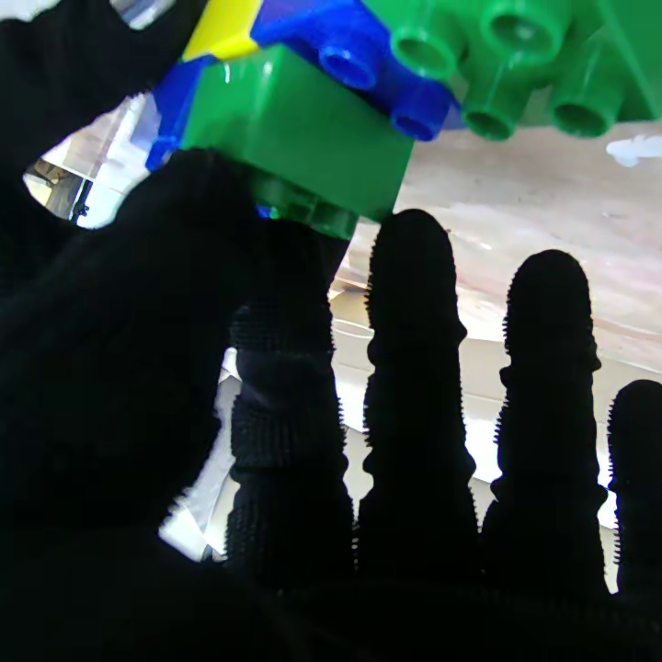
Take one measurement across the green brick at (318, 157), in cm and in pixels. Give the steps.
Actual size ≈ 4.6 cm
Opposite edges: (200, 78), (392, 208)
Size in the image = √((392 − 200)² + (208 − 78)²) = 232 px
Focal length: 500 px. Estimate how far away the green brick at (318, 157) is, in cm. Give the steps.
Depth = focal length × actual size / size in the image = 500 × 4.6 / 232 = 9.9 cm
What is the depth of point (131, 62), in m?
0.106
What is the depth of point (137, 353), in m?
0.060
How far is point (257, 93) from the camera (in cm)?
8.5
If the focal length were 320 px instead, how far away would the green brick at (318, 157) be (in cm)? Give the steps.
Depth = focal length × actual size / size in the image = 320 × 4.6 / 232 = 6.3 cm
